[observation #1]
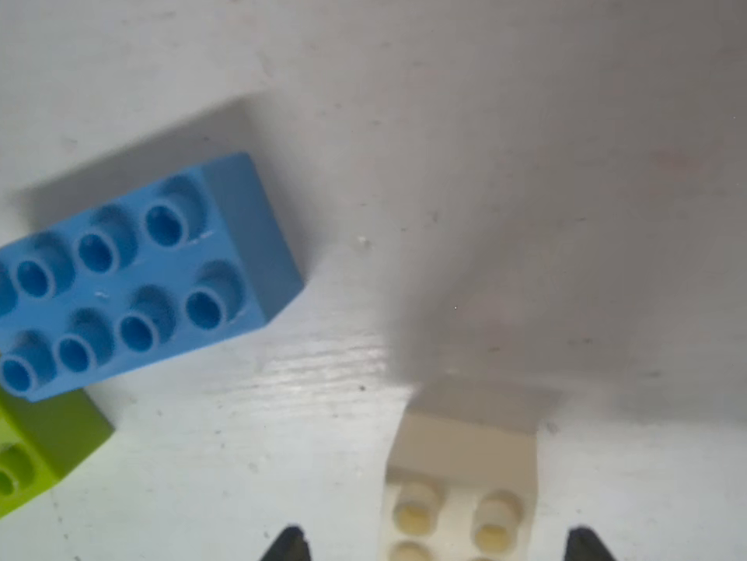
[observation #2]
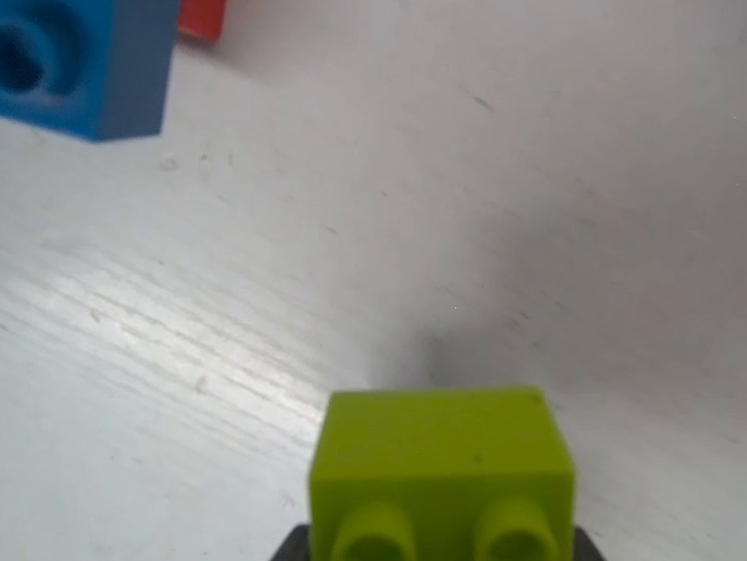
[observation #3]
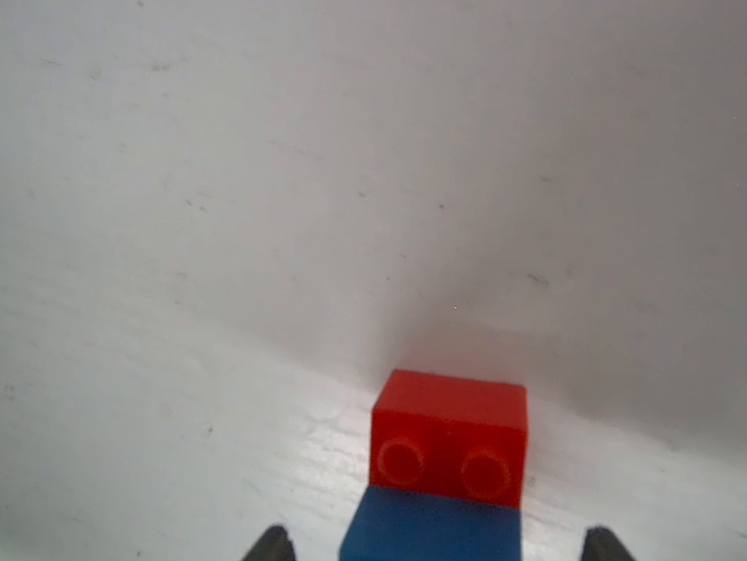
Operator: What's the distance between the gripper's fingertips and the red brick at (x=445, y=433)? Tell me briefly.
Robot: 0.8 inches.
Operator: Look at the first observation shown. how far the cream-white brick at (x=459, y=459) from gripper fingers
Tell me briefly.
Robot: Something like 0.9 inches.
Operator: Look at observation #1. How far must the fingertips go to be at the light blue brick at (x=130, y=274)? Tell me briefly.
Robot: Distance is 3.0 inches.
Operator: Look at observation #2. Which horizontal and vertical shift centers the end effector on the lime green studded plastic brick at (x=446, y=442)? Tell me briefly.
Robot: That's 0.1 inches to the right and 1.4 inches up.
